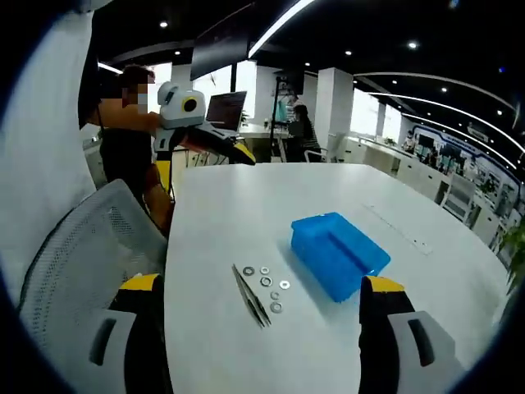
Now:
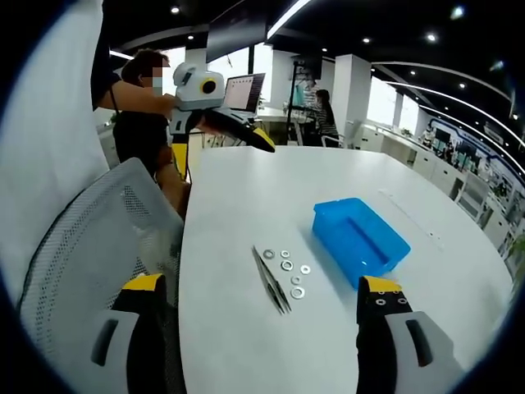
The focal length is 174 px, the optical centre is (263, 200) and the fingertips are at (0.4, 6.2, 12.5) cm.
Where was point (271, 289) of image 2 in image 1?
[251, 304]
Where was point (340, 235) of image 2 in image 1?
[318, 249]
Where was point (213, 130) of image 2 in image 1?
[197, 148]
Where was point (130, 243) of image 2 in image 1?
[117, 260]
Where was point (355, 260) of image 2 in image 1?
[334, 273]
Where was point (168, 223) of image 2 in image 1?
[152, 242]
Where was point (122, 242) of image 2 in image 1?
[109, 260]
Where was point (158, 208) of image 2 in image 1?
[143, 228]
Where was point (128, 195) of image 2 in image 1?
[114, 215]
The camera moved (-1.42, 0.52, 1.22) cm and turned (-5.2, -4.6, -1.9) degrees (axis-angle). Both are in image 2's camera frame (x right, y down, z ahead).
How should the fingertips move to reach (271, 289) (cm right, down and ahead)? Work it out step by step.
Same point in image 1: (251, 304)
Lens distortion: too large to triangulate
Estimated depth ≈ 21.4 cm
Right of the camera ≈ 1.1 cm
Down from the camera ≈ 12.1 cm
Offset = (right, down, depth) − fingertips = (1.1, 12.1, 21.4) − (0.4, 6.2, 12.5) = (0.7, 5.9, 8.9) cm
Between the fingers? no
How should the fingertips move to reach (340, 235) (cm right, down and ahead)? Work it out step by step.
Same point in image 1: (318, 249)
Lens distortion: too large to triangulate
Estimated depth ≈ 24.2 cm
Right of the camera ≈ 11.6 cm
Down from the camera ≈ 5.3 cm
Offset = (right, down, depth) − fingertips = (11.6, 5.3, 24.2) − (0.4, 6.2, 12.5) = (11.2, -0.9, 11.7) cm
Between the fingers? no
